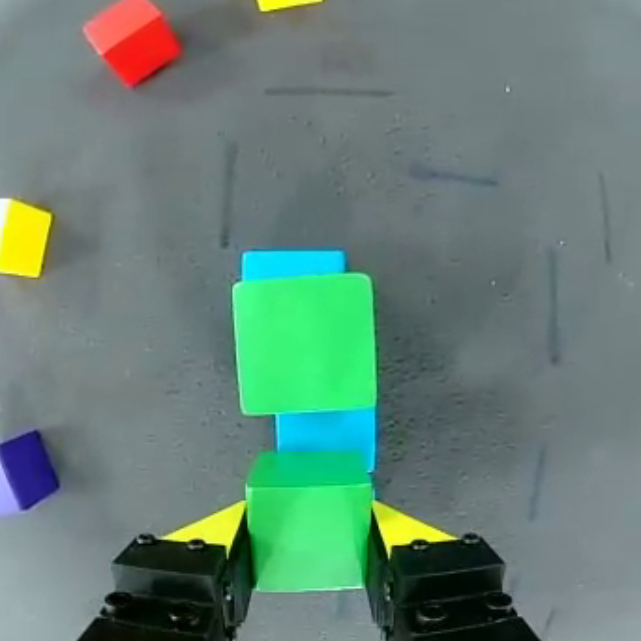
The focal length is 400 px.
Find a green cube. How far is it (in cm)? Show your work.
Pixel: (304, 328)
Edge pixels: (237, 349), (374, 339)
Span in pixels = sqrt((374 - 237)^2 + (349 - 339)^2) = 137 px
Actual span: about 2.9 cm
Depth = focal length * actual span / span in pixels = 400 * 2.9 / 137 = 8.5 cm
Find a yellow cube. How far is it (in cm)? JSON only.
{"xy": [4, 237], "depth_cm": 11.3}
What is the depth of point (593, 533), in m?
0.146
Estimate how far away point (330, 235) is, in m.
0.138
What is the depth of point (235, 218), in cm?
13.8
